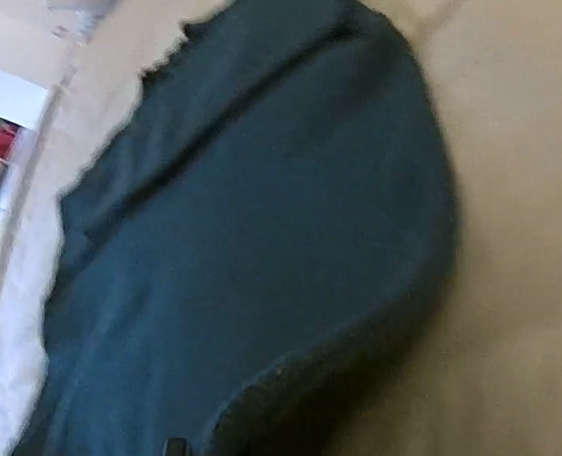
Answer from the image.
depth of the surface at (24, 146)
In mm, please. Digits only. 2108
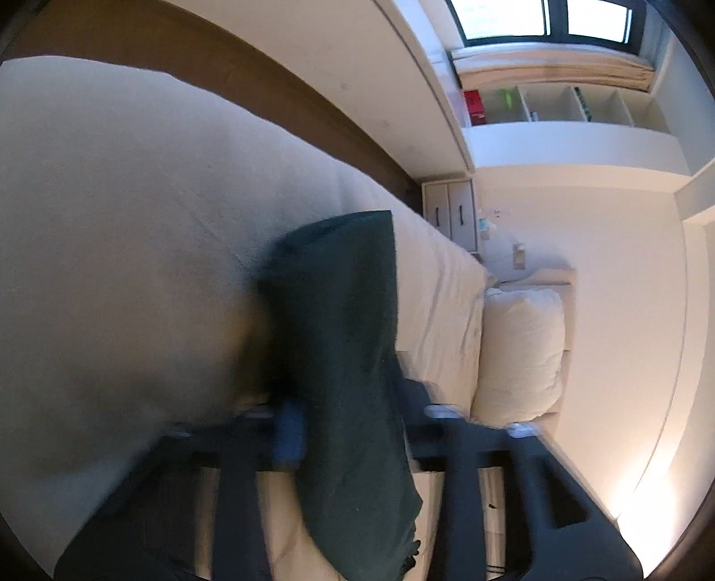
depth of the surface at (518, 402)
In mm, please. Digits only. 1066
